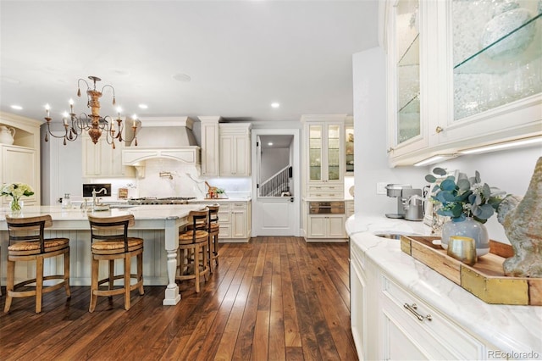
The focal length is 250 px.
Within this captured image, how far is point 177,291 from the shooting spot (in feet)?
8.75

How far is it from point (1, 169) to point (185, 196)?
3.38 m

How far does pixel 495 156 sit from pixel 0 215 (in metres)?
4.50

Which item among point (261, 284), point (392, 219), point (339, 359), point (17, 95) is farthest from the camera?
point (17, 95)

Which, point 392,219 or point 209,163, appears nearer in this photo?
point 392,219

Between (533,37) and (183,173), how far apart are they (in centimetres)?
581

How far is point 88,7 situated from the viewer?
6.73 feet

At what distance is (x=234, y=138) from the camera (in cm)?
544

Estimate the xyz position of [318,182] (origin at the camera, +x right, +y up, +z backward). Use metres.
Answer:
(1.00, -0.05, -5.35)

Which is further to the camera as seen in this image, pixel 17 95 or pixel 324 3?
pixel 17 95

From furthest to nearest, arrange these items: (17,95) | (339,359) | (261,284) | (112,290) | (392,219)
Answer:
(17,95)
(261,284)
(112,290)
(392,219)
(339,359)

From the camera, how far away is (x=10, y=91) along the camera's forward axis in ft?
12.7

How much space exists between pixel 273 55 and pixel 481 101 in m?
2.36

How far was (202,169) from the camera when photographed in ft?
17.8

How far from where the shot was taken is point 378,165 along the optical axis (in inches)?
101

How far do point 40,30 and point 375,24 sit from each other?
10.2 feet

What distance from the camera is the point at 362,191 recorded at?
258 centimetres

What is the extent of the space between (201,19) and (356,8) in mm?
1335

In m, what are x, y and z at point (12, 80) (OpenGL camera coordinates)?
(-3.57, 1.37, -3.46)

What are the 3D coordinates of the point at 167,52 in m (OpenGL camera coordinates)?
(-1.14, 1.40, -2.75)

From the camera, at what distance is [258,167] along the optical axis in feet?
19.1

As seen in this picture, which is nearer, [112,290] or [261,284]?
[112,290]

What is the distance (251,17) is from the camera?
2195 millimetres
